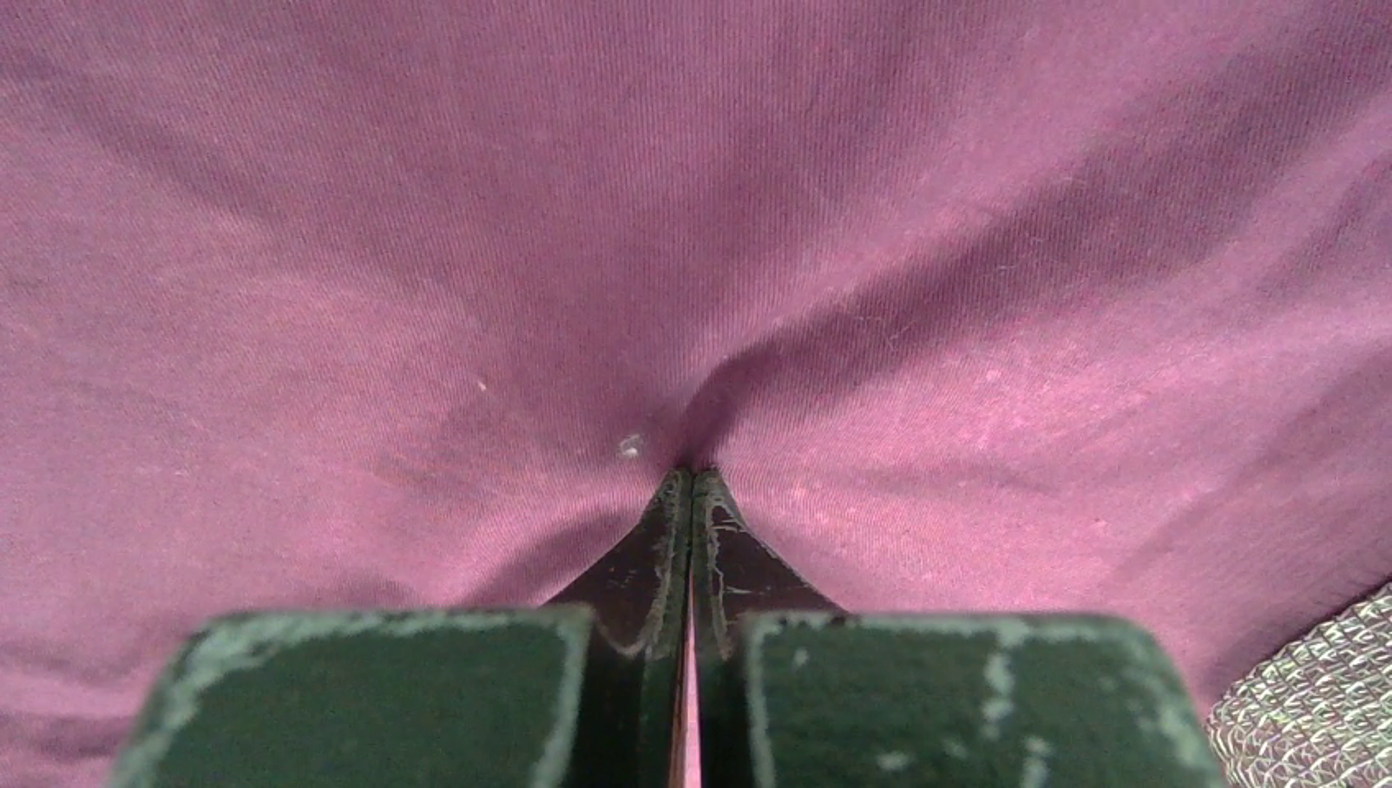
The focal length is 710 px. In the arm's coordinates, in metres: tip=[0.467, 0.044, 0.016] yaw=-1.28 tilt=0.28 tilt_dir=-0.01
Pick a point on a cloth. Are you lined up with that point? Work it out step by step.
Cloth: at (457, 258)
Going straight down, the gripper lands at: (692, 481)
Gap right in the image: about -0.037 m
Gap up in the image: about 0.053 m
Image right, in the arm's axes = (cos(yaw), sin(yaw)) = (cos(-1.28), sin(-1.28)) = (0.287, -0.958)
Image up, in the arm's axes = (-sin(yaw), cos(yaw)) = (0.958, 0.287)
Move = gap right * image right + gap up * image up = -0.037 * (0.287, -0.958) + 0.053 * (0.958, 0.287) = (0.040, 0.051) m
Target = tip + move = (0.467, 0.044) + (0.040, 0.051) = (0.507, 0.095) m
Distance to move = sqrt(0.040^2 + 0.051^2) = 0.065 m
Lined up (within 0.02 m)? 0.065 >= 0.02, so no
